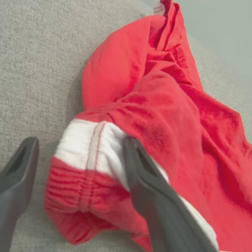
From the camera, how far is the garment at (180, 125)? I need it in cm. 13.2 centimetres
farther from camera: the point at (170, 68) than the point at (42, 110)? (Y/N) Y
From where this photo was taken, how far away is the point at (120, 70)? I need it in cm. 16.8 centimetres
